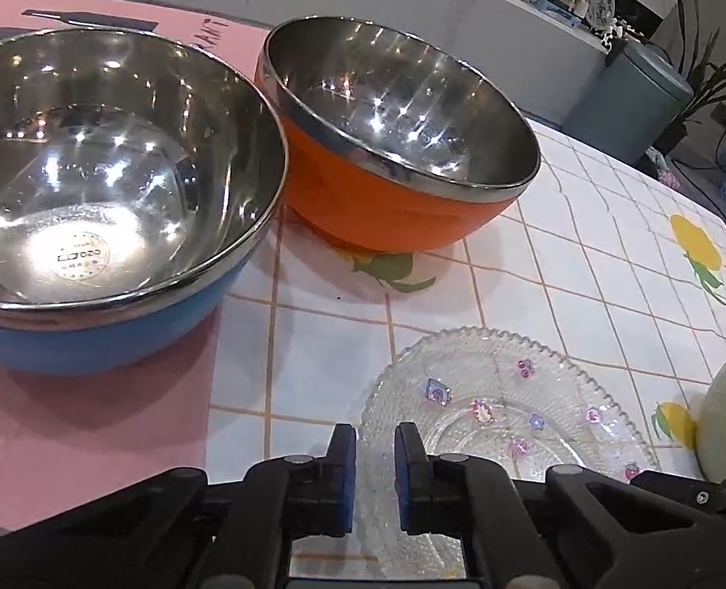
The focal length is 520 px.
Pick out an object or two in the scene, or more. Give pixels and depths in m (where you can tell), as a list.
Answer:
- glass plate [502,405]
- pink mat [31,419]: 0.142 m

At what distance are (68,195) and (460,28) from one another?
137.9cm

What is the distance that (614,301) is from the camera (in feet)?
1.006

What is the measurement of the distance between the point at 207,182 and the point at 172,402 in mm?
75

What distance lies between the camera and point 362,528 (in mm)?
160

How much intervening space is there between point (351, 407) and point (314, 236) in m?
0.086

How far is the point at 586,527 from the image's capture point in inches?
2.85

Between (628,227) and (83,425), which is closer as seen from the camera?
(83,425)

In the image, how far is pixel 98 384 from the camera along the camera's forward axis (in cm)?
16.0

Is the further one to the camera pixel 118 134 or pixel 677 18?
pixel 677 18

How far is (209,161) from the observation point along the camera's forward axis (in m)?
0.167

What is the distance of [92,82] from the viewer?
159 millimetres

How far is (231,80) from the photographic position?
171 millimetres

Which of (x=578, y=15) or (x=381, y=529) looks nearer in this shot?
(x=381, y=529)

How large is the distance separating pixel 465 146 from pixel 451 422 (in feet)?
0.440

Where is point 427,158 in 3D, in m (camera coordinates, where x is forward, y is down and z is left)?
(0.248, -0.067, -0.031)

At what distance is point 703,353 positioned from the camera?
1.048 ft

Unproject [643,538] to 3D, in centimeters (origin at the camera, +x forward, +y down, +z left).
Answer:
(6.3, 3.6, -4.1)
